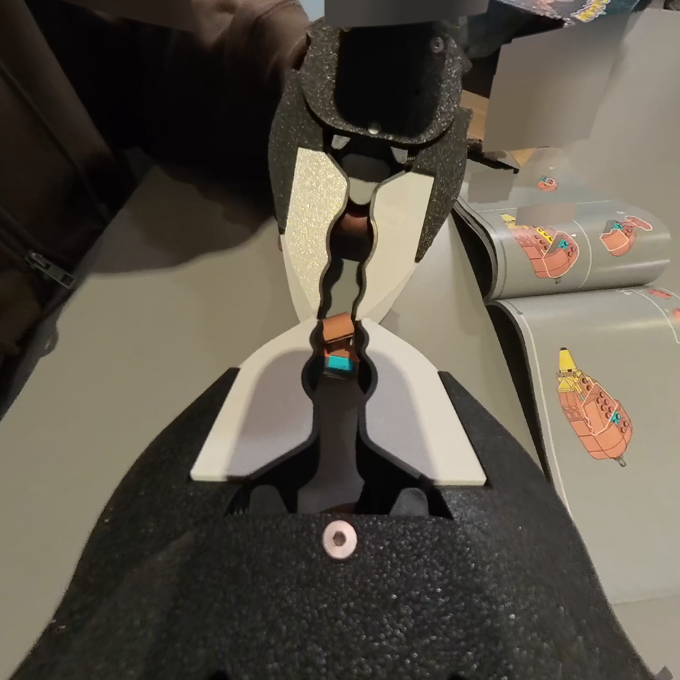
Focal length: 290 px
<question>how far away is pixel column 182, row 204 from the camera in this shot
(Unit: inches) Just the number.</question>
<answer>10.4</answer>
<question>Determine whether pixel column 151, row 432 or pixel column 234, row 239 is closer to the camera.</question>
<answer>pixel column 151, row 432</answer>
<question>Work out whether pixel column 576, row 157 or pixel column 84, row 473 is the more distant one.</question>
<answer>pixel column 576, row 157</answer>
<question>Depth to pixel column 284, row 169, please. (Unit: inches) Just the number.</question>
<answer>5.4</answer>
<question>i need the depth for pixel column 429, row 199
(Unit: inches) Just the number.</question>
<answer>5.5</answer>
